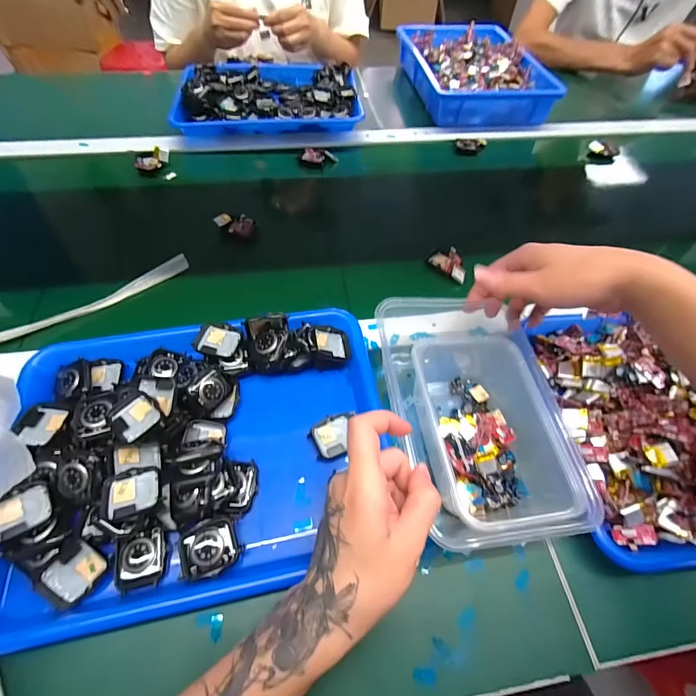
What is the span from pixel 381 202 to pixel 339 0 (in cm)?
46.9

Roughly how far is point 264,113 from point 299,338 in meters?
0.475

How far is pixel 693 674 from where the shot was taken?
680 mm

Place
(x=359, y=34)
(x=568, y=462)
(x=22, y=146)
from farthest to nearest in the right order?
(x=359, y=34), (x=22, y=146), (x=568, y=462)

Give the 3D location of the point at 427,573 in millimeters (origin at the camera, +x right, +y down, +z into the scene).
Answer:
(65, 186, 305)

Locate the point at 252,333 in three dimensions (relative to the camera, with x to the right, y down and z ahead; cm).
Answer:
(-10.1, -1.5, 38.9)

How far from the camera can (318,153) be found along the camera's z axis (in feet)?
2.023

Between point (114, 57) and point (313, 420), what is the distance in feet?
6.226

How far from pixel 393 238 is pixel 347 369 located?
2.967 ft

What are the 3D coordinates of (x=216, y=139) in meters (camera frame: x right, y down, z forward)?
(-0.224, -0.356, 0.631)

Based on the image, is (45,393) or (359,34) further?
(359,34)

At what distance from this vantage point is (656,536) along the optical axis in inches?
11.90

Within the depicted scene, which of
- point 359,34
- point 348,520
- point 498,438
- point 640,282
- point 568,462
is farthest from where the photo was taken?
point 359,34

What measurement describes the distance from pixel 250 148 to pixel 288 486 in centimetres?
58.2

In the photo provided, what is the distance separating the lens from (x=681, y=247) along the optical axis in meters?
1.171

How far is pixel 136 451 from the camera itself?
0.318 metres

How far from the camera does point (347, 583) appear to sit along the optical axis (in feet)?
0.718

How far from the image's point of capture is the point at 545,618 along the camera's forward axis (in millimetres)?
294

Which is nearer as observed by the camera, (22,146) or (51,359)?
(51,359)

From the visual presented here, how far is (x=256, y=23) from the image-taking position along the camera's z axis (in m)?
0.705

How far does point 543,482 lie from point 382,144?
1.992ft

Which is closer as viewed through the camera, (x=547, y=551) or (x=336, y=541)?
(x=336, y=541)

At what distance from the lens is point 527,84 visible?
733mm
